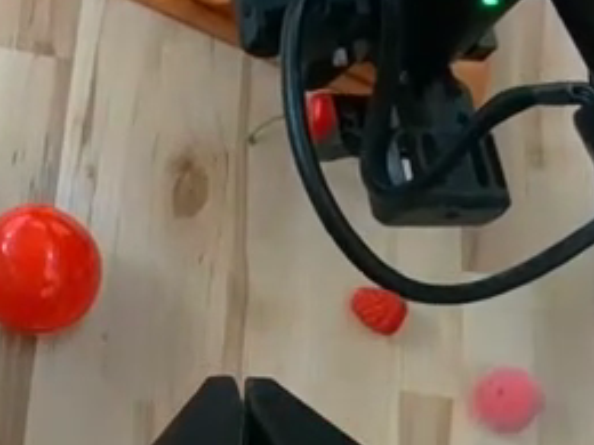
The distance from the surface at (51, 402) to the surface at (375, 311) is 165 mm.
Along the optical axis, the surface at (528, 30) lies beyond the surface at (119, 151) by 136 mm.
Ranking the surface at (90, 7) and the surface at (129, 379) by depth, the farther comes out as the surface at (90, 7).
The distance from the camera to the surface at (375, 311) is 378 mm.
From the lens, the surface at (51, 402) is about 311 mm away.
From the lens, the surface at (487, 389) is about 388 mm away.
